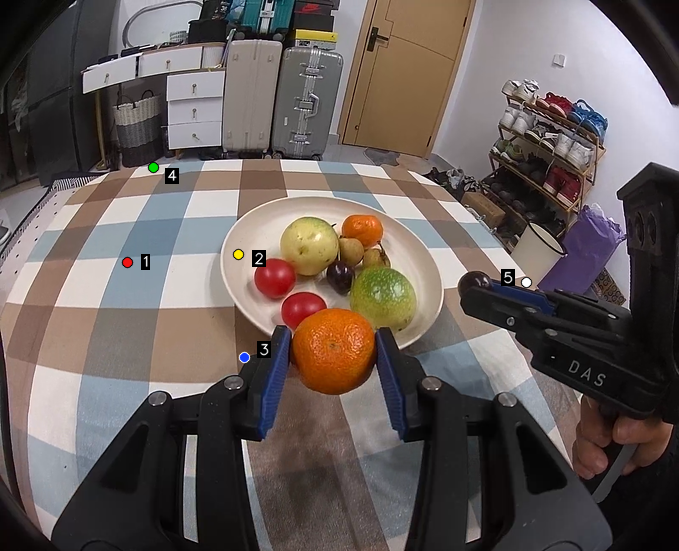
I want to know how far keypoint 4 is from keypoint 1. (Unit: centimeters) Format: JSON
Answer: {"answer_cm": 23.9}
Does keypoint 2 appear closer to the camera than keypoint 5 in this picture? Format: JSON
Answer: {"answer": true}
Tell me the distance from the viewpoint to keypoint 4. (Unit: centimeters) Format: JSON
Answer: {"answer_cm": 34.3}
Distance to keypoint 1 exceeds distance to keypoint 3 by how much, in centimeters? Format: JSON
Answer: {"answer_cm": 3.3}
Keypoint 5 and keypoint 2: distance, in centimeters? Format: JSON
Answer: {"answer_cm": 37.7}
